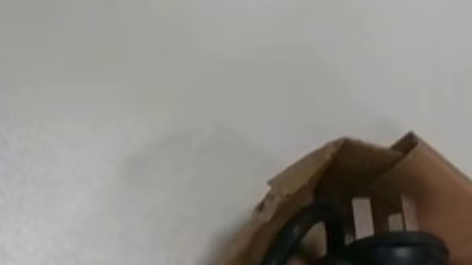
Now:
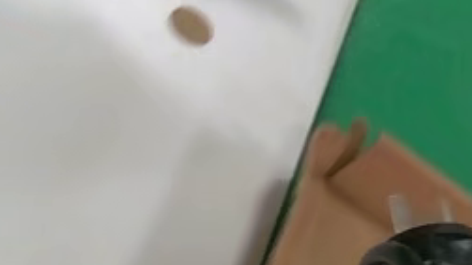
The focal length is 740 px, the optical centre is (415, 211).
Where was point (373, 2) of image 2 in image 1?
out of view
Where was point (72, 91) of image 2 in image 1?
out of view
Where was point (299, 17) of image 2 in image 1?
out of view
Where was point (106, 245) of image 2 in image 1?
out of view
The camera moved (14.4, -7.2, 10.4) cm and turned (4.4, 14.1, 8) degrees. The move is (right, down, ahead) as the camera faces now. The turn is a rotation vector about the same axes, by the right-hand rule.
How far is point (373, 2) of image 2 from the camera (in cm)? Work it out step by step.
Same point in image 1: out of view, so can't triangulate
Depth by eye: about 55.4 cm
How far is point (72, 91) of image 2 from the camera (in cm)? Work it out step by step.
Same point in image 1: out of view, so can't triangulate
Depth by eye: about 36.0 cm
